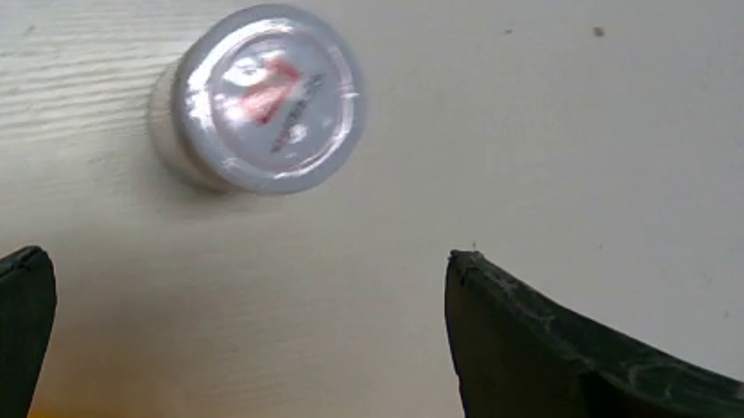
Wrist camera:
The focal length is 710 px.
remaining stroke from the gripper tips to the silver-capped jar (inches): 3.1
